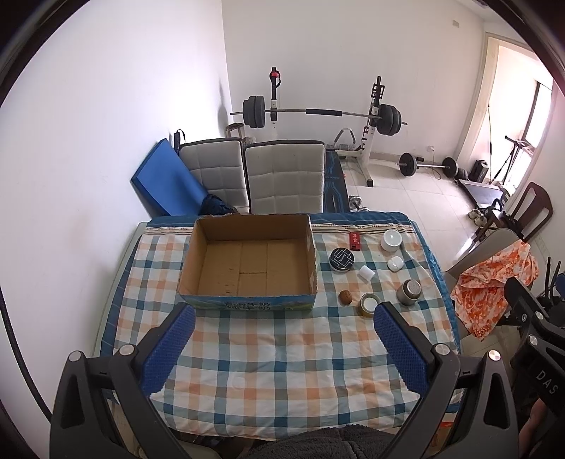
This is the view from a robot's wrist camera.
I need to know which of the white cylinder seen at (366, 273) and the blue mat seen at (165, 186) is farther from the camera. blue mat
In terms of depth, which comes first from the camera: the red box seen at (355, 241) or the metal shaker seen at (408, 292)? metal shaker
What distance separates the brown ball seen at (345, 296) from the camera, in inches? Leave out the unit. 21.7
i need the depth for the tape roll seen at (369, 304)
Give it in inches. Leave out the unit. 21.0
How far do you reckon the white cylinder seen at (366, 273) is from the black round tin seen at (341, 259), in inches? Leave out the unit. 3.3
